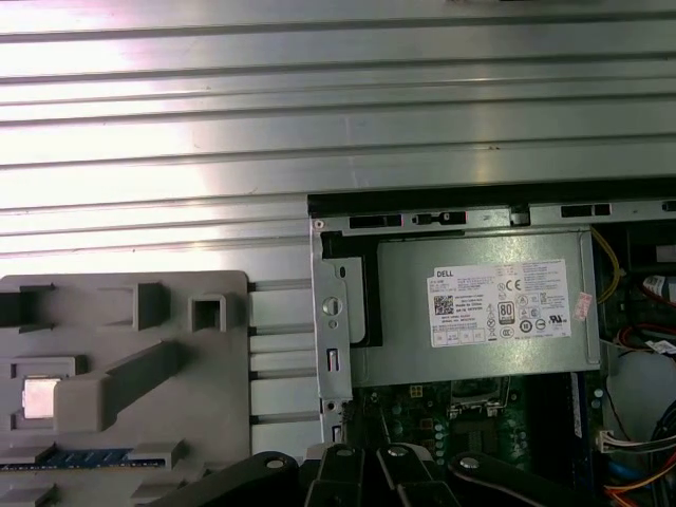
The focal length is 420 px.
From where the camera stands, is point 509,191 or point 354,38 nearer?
point 509,191

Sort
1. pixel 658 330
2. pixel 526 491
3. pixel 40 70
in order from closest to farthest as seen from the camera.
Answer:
pixel 526 491 → pixel 658 330 → pixel 40 70

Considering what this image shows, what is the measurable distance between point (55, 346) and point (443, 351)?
0.337 m

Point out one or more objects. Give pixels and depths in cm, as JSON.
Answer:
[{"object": "grey power-supply box", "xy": [475, 350], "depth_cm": 22.4}, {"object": "cpu", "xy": [41, 399], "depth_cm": 34.9}]

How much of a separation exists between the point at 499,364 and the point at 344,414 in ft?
0.288

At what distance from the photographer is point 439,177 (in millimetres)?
388

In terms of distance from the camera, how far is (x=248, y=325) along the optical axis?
1.233 feet

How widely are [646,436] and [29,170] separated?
0.612 m

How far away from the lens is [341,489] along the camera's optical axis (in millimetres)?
89

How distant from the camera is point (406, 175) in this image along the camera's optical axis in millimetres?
387

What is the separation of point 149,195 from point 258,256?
113mm

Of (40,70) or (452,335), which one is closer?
(452,335)

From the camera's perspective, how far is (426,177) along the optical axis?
38.7 cm

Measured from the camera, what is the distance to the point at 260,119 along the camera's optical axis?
0.385 meters

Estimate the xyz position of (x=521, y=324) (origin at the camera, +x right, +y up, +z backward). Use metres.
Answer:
(0.099, -0.036, -0.225)

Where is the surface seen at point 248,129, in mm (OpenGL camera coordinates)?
(-83, 119, -384)

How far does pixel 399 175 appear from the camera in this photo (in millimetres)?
387

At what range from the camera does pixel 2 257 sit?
1.225 ft
